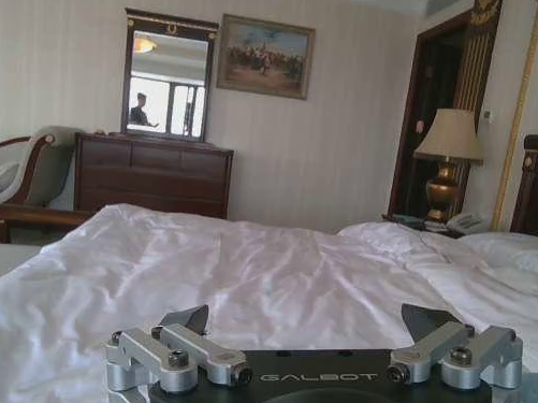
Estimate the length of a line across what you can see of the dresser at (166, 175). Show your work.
Physical size ≈ 109.6 cm
Edges: (75, 171), (229, 179)
Size in the image = sqrt((229 - 75)^2 + (179 - 171)^2) = 154 px
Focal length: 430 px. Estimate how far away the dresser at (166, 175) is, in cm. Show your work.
Depth = focal length * physical size / size in the image = 430 * 109.6 / 154 = 306.0 cm
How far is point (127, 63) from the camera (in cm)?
331.9
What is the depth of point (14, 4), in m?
3.137
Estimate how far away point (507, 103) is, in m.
2.411
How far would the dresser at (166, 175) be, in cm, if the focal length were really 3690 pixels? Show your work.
Depth = focal length * physical size / size in the image = 3690 * 109.6 / 154 = 2626.1 cm
